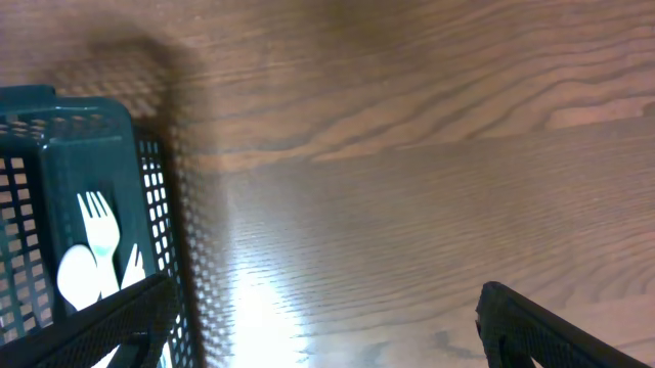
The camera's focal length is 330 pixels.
What's the fingertip-to-target distance if the target is the fork at (103, 234)? I need it in millimeters.
=> About 260 millimetres
I'm aiming for the white spoon at (78, 277): left or right from here?
=> Left
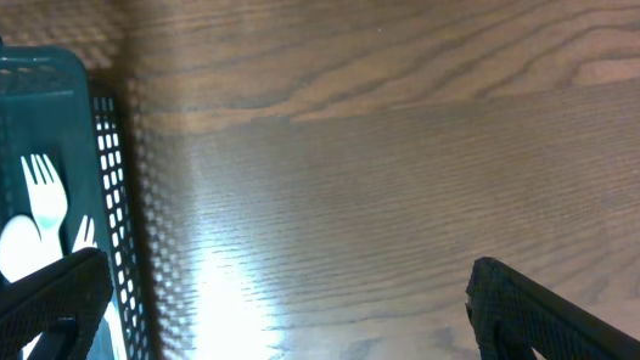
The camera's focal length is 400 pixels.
What's the fingertip-to-target distance if the target is the fork at (44, 185)? I need it in millimeters.
=> About 258 millimetres
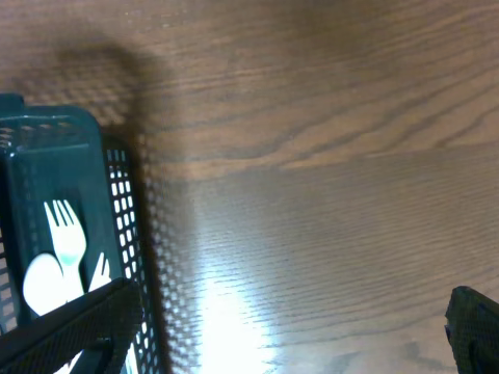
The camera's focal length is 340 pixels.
What's the fingertip-to-target distance if the target is the fork at (69, 239)? I need it in millimeters.
=> About 261 millimetres
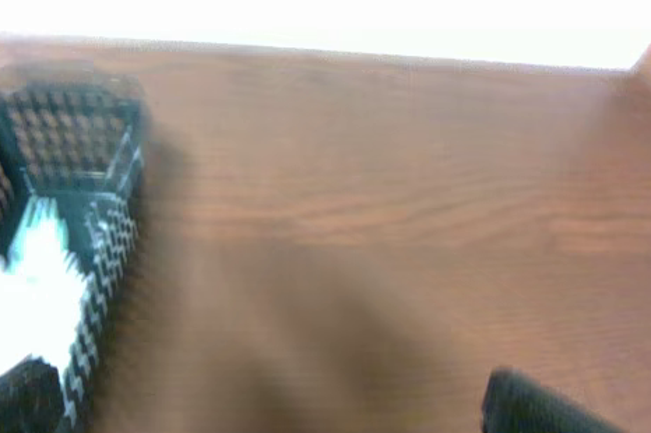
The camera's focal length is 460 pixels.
What's the fingertip-to-target distance if the target is the black basket at (41, 140)? I need it in millimeters.
=> About 320 millimetres
